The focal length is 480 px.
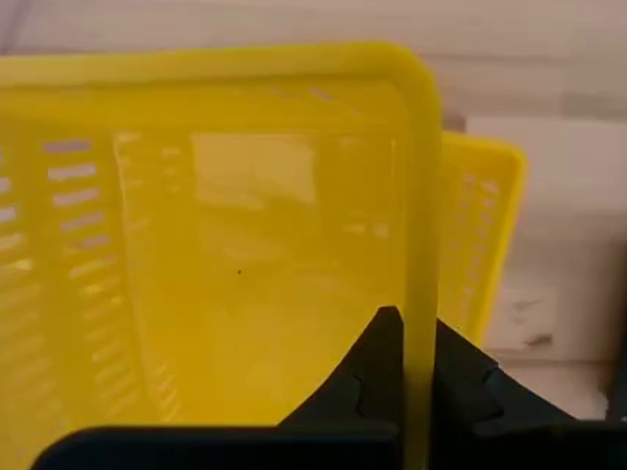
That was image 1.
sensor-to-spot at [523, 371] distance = 267 millimeters.
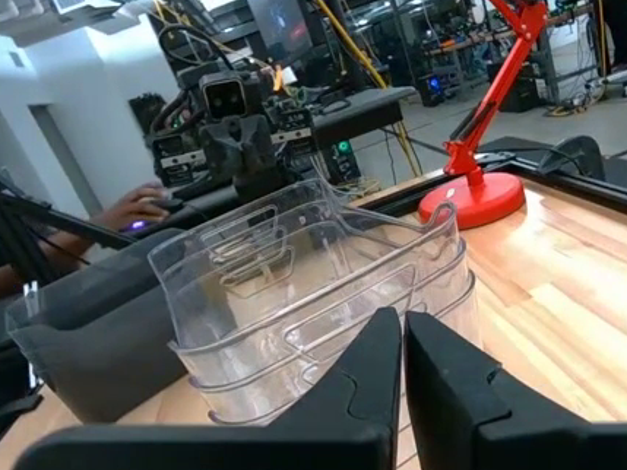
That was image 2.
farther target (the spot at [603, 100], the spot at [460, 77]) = The spot at [460, 77].
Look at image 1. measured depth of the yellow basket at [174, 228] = 210 millimeters.
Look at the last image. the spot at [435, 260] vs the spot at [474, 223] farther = The spot at [474, 223].
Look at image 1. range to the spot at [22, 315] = 160 millimeters.
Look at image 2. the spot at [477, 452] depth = 59 millimeters.
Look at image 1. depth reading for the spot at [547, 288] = 254 millimeters.
